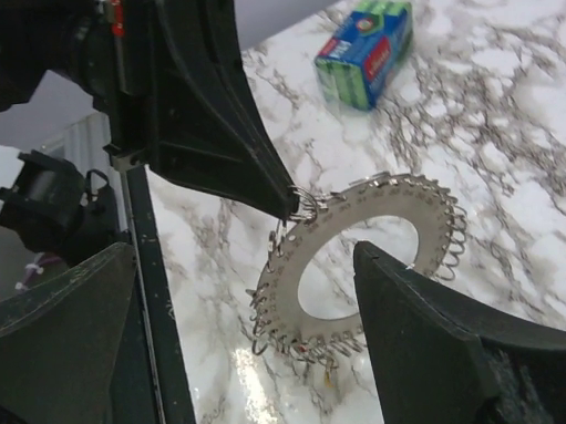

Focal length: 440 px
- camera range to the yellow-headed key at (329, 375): 378mm
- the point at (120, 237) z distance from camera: 538mm
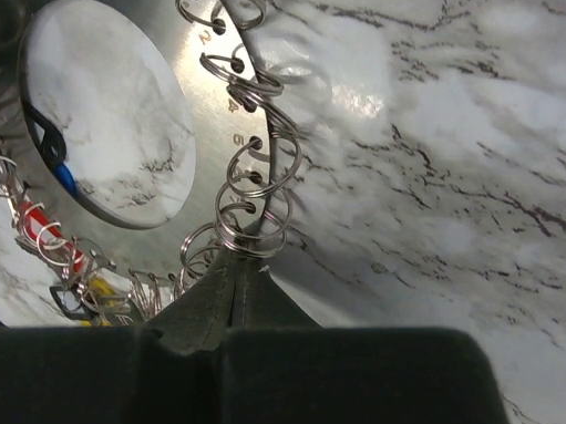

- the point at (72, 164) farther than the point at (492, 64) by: 85mm
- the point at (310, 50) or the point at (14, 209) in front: the point at (310, 50)
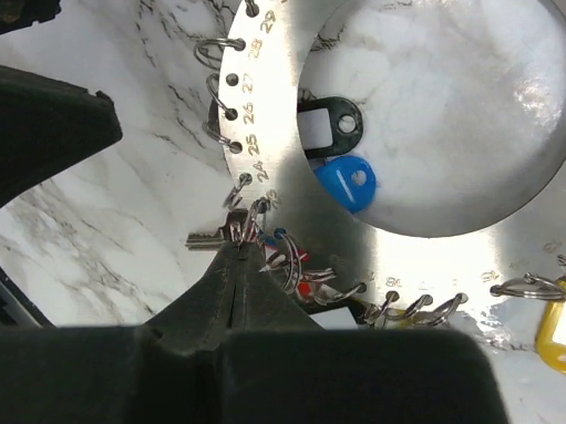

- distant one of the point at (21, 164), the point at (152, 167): the point at (152, 167)
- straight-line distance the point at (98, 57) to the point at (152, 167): 54mm
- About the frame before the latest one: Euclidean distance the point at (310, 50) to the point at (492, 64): 43mm
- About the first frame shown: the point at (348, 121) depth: 534mm
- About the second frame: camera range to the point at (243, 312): 86mm
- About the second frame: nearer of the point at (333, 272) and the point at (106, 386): the point at (106, 386)
